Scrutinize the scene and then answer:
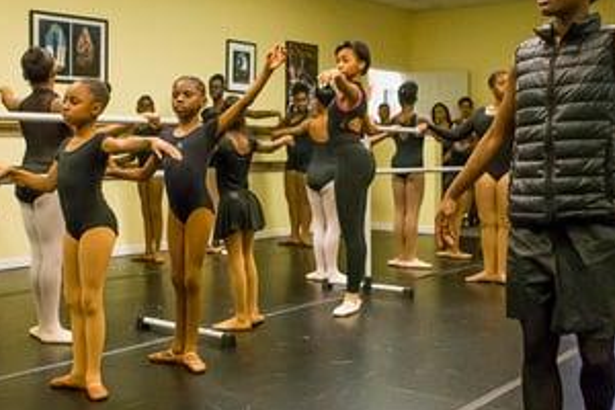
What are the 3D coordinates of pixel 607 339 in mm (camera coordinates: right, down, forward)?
(744, 332, 1987)

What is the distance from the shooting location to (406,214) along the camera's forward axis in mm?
6408

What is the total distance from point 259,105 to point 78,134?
18.3ft

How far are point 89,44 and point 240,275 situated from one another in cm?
368

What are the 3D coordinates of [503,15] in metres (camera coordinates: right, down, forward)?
(2.54, -2.46, 10.31)

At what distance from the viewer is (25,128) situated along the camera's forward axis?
3862 millimetres

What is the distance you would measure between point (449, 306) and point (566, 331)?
289cm

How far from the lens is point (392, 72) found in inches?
426

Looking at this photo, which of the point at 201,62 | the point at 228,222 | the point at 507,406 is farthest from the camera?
the point at 201,62

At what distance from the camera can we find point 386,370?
3428mm

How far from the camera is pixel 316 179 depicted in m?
5.27

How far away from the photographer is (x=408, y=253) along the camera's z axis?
640cm

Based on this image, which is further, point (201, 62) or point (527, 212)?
point (201, 62)

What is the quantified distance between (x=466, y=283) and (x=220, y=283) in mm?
1688

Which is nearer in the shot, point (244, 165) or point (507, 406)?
point (507, 406)

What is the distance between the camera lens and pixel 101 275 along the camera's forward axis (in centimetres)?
305

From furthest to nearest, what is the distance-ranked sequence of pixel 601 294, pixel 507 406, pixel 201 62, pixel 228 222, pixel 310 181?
pixel 201 62
pixel 310 181
pixel 228 222
pixel 507 406
pixel 601 294

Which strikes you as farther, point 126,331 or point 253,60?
point 253,60

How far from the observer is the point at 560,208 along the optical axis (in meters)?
1.97

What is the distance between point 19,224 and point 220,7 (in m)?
3.07

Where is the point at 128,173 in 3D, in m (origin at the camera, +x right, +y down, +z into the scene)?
(-0.77, -0.14, 3.51)

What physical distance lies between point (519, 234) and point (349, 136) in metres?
2.38

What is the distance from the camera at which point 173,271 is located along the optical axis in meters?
3.45
